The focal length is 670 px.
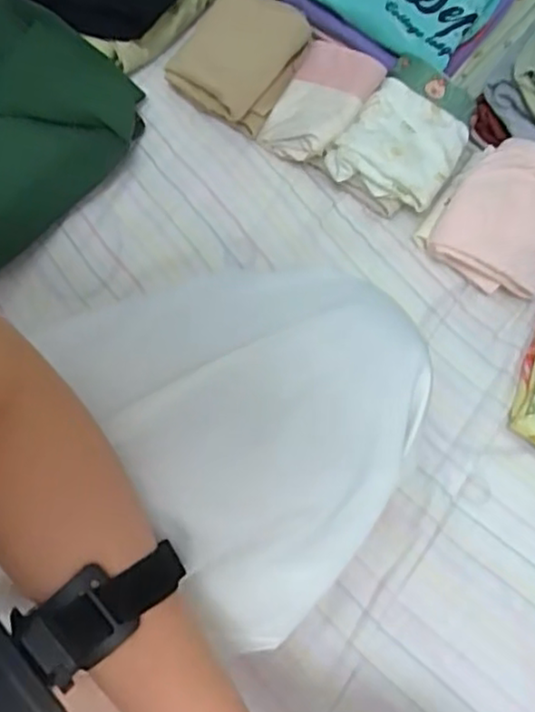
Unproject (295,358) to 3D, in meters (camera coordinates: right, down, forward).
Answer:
(0.015, 0.001, 0.368)

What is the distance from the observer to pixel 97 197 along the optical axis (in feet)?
1.808

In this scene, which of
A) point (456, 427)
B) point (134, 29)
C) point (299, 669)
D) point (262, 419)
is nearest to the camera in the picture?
point (262, 419)

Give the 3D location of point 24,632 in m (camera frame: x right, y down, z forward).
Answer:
(-0.111, 0.127, 0.312)

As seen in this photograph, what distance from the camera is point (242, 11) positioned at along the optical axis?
0.559 metres

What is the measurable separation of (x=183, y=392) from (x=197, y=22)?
0.380 m

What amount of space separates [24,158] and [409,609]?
1.502 feet

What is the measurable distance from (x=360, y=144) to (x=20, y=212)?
28.5 centimetres

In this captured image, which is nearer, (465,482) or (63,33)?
(465,482)

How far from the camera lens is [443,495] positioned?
484mm

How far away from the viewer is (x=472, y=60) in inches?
23.50

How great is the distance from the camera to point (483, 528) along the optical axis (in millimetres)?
484

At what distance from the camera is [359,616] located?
1.517ft

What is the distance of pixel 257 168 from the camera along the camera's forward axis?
0.557 meters

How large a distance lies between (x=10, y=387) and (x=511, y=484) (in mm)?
355

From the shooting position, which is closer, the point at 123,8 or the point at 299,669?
the point at 299,669

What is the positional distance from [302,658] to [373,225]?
0.327 metres

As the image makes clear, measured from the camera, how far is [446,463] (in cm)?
49.0

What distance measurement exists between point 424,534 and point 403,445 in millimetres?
126

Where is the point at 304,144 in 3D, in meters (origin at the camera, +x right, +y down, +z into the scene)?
(0.029, -0.170, 0.526)

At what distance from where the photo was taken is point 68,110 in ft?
1.780

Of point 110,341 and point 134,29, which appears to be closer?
point 110,341

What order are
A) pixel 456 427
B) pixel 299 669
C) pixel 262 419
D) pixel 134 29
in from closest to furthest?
1. pixel 262 419
2. pixel 299 669
3. pixel 456 427
4. pixel 134 29
